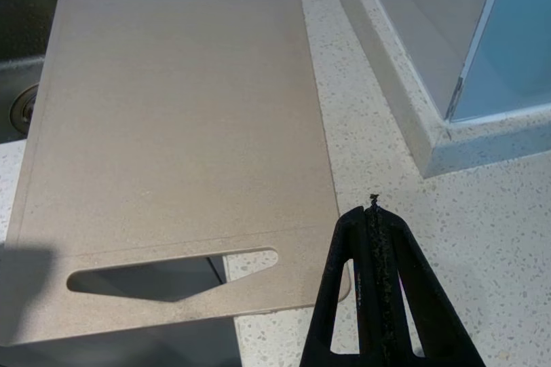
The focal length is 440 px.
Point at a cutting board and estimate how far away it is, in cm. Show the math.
Location: (174, 171)
Edge pixels: (22, 168), (330, 168)
Size in pixels = 330 - 22 = 308 px
Physical size ≈ 25.2 cm
Depth = focal length * physical size / size in pixels = 440 * 25.2 / 308 = 36.0 cm
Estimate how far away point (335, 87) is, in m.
0.402
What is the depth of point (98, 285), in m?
0.323
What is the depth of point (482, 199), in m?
0.352
